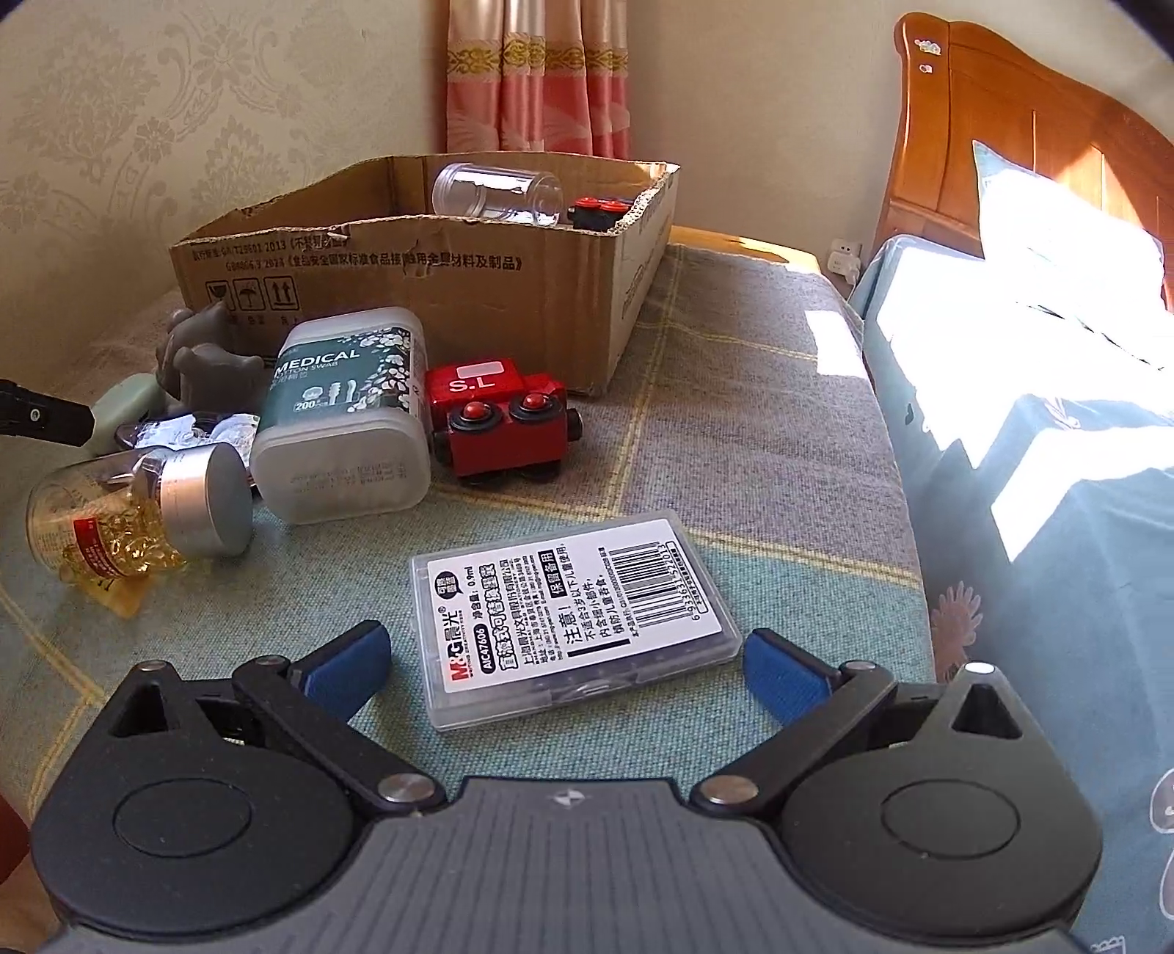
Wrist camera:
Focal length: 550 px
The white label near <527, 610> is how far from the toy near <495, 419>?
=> about 6.9 cm
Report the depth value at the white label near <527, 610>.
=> about 15.1 cm
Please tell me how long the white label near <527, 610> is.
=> about 7.8 cm
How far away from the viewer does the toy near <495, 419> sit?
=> about 18.4 cm
